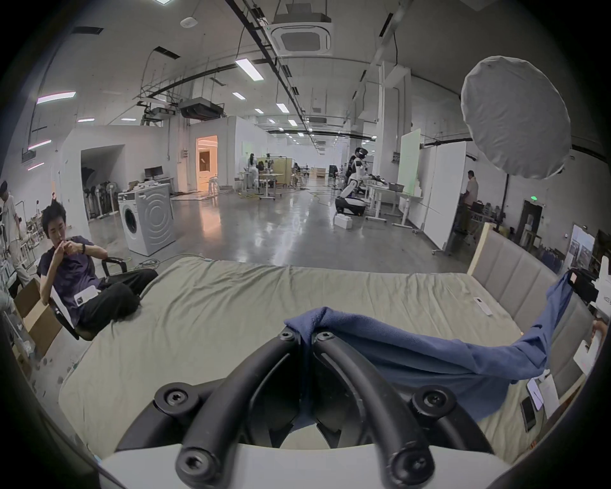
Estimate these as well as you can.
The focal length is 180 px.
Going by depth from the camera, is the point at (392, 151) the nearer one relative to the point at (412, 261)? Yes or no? no
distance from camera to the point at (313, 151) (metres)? Looks like 6.69 m.
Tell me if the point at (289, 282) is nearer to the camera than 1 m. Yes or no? yes
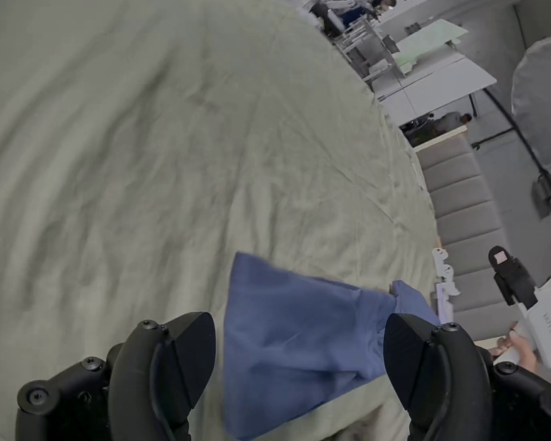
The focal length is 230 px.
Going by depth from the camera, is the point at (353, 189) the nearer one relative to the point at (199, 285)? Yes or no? no
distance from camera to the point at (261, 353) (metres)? Looks like 0.17 m.
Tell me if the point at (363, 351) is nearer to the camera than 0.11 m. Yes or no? no
